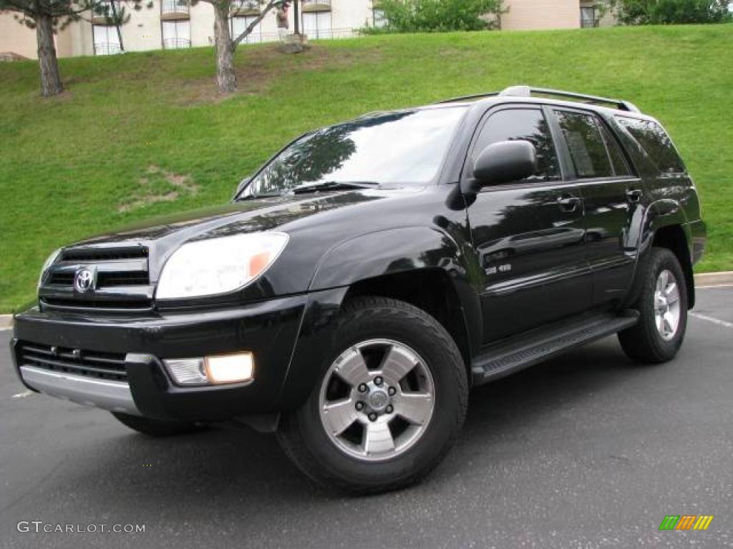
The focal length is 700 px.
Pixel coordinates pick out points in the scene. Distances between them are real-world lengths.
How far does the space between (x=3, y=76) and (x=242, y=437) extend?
23099mm

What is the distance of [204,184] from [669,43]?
17114 mm

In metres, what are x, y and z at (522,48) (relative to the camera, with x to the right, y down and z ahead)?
(5.31, -7.70, 23.62)

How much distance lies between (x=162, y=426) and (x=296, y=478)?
1051mm

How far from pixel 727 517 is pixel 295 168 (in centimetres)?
279

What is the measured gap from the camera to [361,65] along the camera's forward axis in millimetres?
22734

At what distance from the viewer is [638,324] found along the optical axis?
4.60m

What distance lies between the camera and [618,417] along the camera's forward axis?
379cm

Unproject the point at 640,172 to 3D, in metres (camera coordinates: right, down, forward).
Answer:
(1.85, -0.69, 4.70)

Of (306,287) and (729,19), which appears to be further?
(729,19)

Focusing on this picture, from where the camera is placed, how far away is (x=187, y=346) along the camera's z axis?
8.20 ft

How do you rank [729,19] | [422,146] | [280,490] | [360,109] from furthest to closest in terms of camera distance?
[729,19] > [360,109] > [422,146] > [280,490]

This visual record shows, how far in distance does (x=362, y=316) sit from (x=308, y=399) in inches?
15.3

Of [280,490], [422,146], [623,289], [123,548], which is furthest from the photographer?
[623,289]

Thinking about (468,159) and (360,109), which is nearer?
(468,159)

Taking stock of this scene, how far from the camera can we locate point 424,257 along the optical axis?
3008 millimetres

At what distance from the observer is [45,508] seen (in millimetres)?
2996

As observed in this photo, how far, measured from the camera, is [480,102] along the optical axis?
148 inches

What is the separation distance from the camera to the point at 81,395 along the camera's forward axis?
275cm

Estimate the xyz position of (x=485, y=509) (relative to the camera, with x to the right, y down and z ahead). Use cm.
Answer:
(47, 92, 273)

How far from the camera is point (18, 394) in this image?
514cm

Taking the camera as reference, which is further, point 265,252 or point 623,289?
point 623,289

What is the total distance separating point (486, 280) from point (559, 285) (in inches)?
26.0
